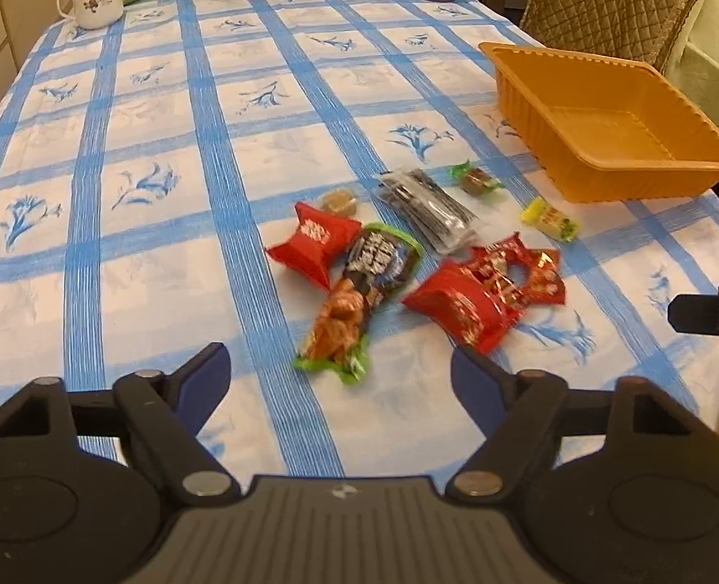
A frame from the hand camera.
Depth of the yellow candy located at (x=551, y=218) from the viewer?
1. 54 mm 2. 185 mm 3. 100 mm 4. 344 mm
4
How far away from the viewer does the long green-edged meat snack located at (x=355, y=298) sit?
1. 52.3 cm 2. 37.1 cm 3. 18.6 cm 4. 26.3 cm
4
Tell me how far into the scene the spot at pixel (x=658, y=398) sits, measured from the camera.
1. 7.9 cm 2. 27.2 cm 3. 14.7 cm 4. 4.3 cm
1
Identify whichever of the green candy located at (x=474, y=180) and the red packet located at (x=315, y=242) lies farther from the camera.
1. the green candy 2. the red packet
1
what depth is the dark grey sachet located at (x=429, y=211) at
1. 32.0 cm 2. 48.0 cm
1
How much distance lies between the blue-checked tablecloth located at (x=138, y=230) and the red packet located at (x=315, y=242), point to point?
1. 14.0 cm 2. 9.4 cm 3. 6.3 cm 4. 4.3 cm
1
